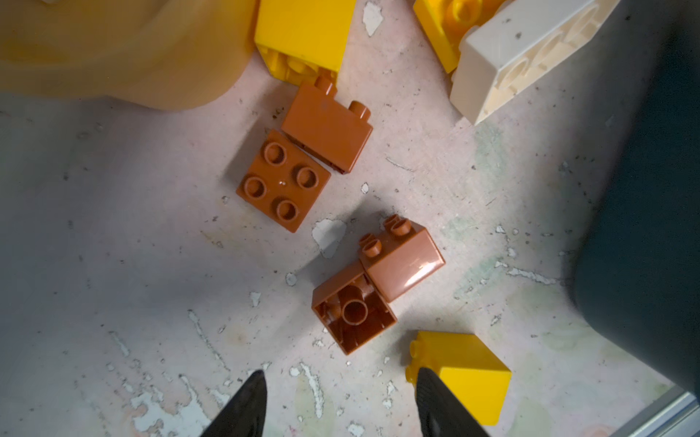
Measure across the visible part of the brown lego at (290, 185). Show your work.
Actual size ≈ 3.1 cm
Edges: (253, 161), (314, 201)
Apparent size = √((314 - 253)² + (201 - 161)²) = 73 px
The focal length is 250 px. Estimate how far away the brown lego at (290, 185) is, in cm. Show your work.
Depth = focal length × actual size / apparent size = 250 × 3.1 / 73 = 10.6 cm
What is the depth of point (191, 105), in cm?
10.9
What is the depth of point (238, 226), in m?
0.131
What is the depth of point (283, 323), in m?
0.144
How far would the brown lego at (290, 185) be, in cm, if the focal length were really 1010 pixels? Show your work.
Depth = focal length × actual size / apparent size = 1010 × 3.1 / 73 = 42.9 cm
